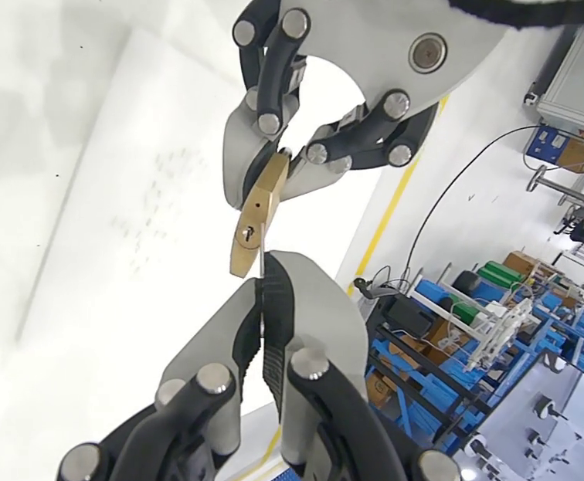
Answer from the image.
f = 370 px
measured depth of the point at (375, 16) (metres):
0.12
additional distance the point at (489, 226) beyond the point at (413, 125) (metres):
4.00
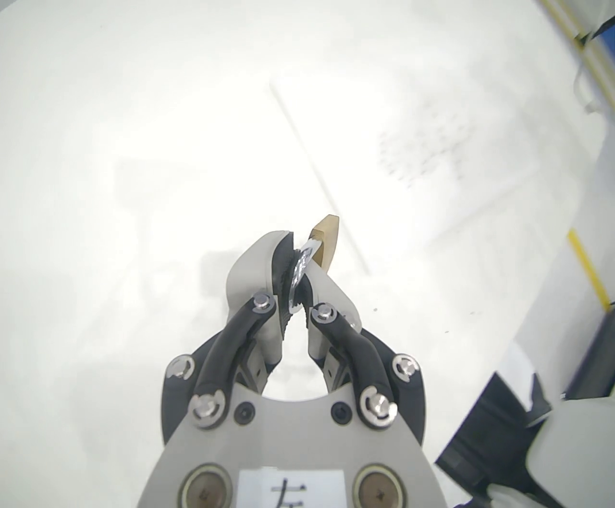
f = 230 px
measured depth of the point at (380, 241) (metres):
0.22
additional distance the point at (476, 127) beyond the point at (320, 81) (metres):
0.05
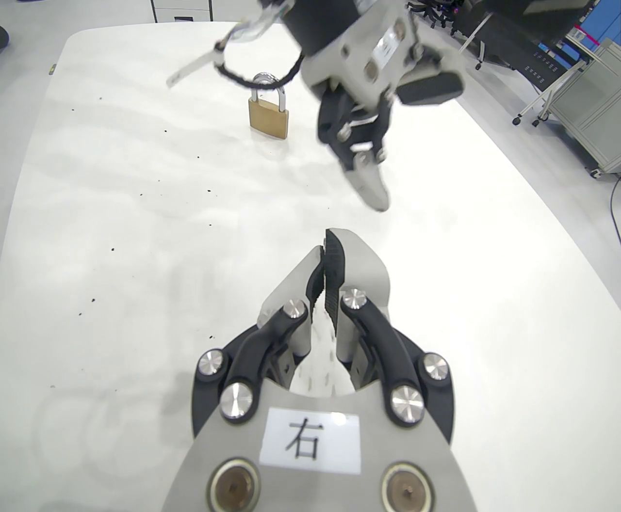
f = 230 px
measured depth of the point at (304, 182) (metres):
0.24
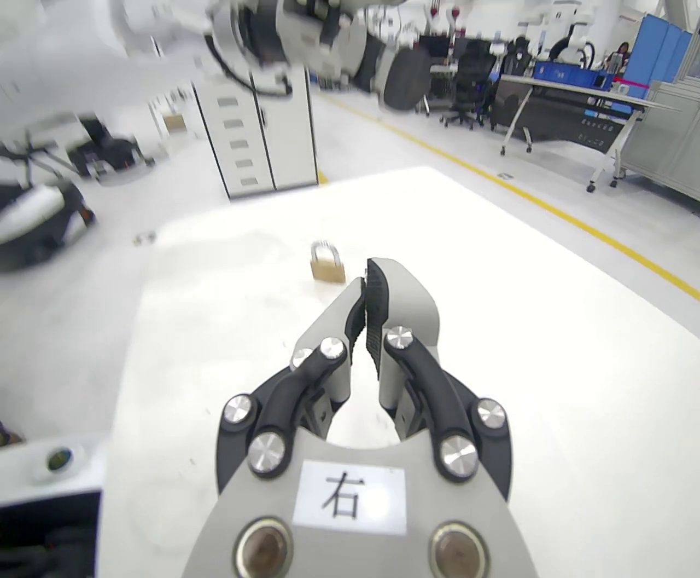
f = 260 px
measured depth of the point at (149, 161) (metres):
2.72
